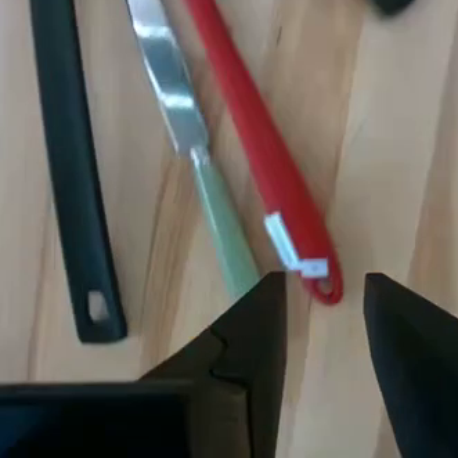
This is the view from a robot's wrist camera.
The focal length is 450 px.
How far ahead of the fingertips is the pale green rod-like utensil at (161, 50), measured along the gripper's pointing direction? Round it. 0.13 meters.
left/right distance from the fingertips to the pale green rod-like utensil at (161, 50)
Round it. Left 0.07 meters.
